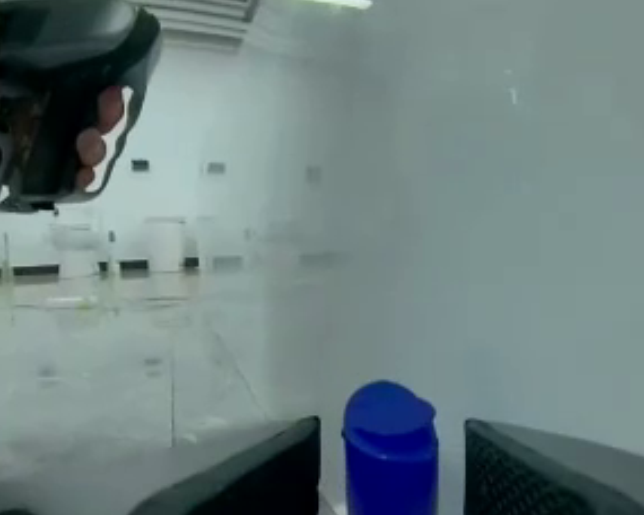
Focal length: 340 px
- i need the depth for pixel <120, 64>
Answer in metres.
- about 0.15 m
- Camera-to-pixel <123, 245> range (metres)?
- about 3.43 m
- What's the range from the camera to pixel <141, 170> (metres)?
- about 3.48 m
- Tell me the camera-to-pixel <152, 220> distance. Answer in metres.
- about 3.55 m
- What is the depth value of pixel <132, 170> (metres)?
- about 3.44 m
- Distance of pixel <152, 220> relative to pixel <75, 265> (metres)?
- about 0.91 m
